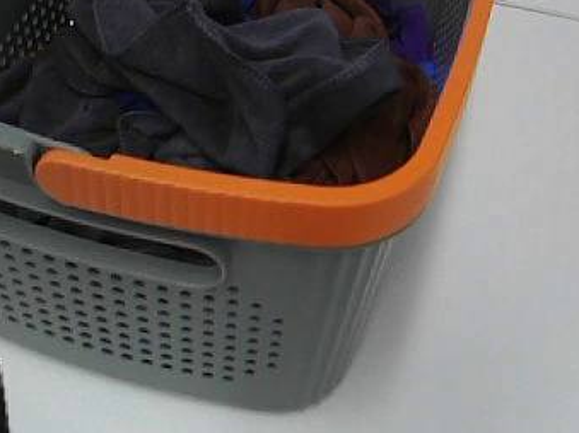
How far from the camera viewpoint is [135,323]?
0.395 meters

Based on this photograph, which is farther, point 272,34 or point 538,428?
point 272,34

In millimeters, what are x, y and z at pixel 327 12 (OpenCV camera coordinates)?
(25, -137, 559)

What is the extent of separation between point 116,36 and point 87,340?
0.165 meters

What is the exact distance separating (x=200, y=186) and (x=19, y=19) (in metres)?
0.274

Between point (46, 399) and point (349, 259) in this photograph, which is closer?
point (349, 259)

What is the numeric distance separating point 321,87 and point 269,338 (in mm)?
137

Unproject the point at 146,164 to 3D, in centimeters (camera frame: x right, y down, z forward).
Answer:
(-5.1, -1.9, 30.1)

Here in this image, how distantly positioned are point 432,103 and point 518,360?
15.9 cm

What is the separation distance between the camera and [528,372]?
1.575ft

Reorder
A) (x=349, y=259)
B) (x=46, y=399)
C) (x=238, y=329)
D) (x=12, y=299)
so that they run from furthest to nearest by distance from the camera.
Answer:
(x=46, y=399)
(x=12, y=299)
(x=238, y=329)
(x=349, y=259)

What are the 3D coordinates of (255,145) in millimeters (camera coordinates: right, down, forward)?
(-18, -38, 446)

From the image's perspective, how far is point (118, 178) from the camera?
299mm

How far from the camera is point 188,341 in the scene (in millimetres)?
399

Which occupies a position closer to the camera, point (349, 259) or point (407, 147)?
point (349, 259)

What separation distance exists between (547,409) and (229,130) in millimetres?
234

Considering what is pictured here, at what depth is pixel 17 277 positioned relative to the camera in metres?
0.395

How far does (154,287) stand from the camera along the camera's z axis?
365mm

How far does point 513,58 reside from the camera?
0.658m

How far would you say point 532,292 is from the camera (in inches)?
20.29

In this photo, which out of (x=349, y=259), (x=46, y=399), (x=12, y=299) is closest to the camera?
(x=349, y=259)

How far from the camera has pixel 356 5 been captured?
1.843 ft

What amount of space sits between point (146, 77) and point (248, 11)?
126mm
